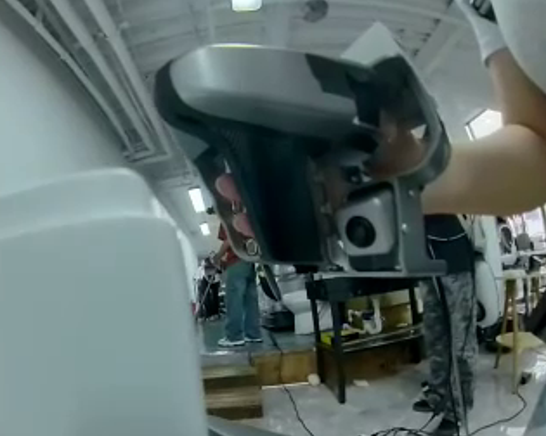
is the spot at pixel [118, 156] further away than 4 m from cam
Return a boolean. False
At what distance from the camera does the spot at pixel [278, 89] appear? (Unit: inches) 4.2 in
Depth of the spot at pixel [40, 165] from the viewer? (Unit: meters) 0.987 m
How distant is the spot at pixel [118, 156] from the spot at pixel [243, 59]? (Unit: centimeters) 259.5 cm
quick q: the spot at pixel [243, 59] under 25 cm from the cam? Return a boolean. True
